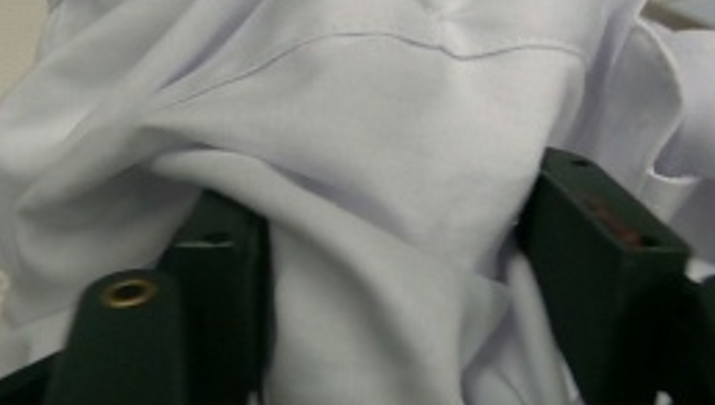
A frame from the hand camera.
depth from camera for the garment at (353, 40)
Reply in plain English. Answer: Approximately 0.090 meters.
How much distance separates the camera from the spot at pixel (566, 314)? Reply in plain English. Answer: It's roughly 0.083 meters from the lens.
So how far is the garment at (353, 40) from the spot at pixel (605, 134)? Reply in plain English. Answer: About 0.060 meters apart.
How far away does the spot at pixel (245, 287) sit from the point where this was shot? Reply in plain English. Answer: 0.075 meters, roughly.
